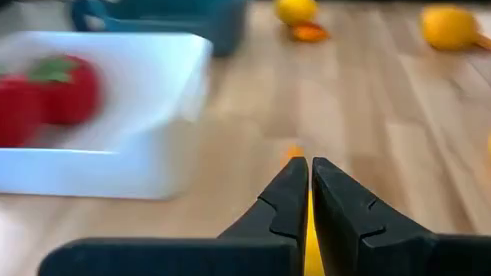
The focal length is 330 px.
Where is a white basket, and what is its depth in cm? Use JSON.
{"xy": [118, 156], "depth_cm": 22.2}
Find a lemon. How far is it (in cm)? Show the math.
Position in the image: (294, 4)
Opposite edges: (275, 10), (315, 2)
Size in the image = sqrt((315 - 275)^2 + (10 - 2)^2) = 41 px
Physical size ≈ 6.2 cm
Depth = focal length * physical size / size in the image = 330 * 6.2 / 41 = 49.9 cm
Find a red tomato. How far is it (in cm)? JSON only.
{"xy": [1, 110], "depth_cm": 23.3}
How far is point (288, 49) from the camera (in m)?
0.456
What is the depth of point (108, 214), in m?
0.249
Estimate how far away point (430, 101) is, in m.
0.358
